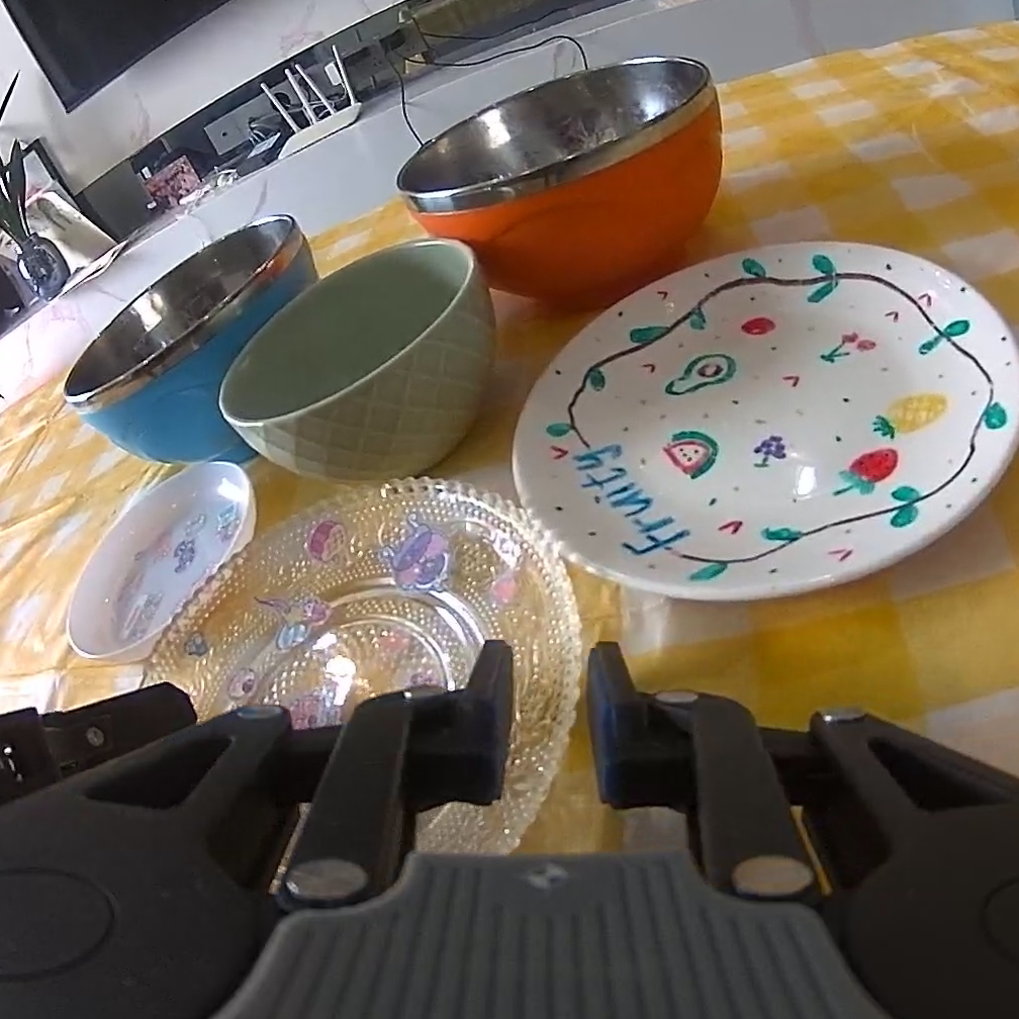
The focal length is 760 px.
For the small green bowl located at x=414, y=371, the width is 8.4 cm.
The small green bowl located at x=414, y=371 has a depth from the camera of 20.8 cm.
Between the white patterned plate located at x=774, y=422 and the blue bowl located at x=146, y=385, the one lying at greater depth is the blue bowl.
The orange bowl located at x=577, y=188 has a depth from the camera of 22.6 cm.
